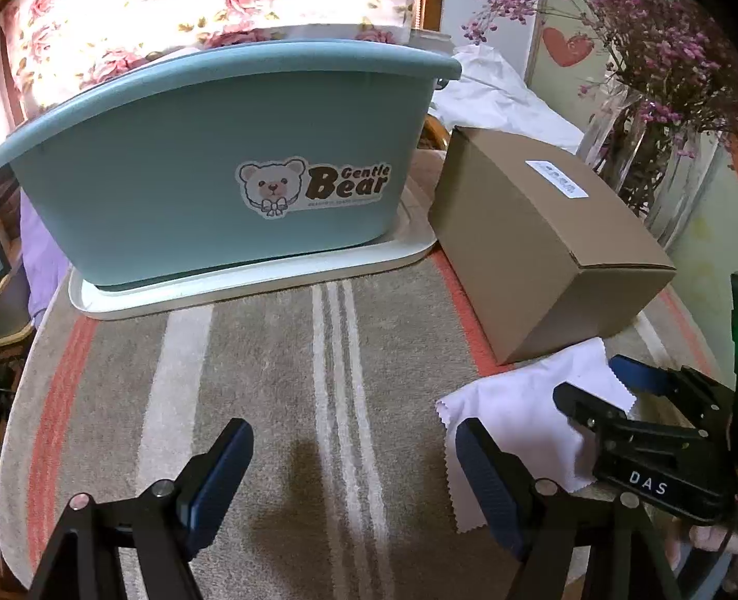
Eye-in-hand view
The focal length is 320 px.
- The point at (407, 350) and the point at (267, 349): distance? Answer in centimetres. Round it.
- About 8 centimetres.
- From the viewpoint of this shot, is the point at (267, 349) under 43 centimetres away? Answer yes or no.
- Yes.
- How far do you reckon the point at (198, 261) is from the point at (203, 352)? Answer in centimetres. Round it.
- About 7 centimetres.
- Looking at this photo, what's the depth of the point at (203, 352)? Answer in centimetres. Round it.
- About 18 centimetres.
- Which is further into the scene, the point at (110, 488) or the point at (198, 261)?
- The point at (198, 261).
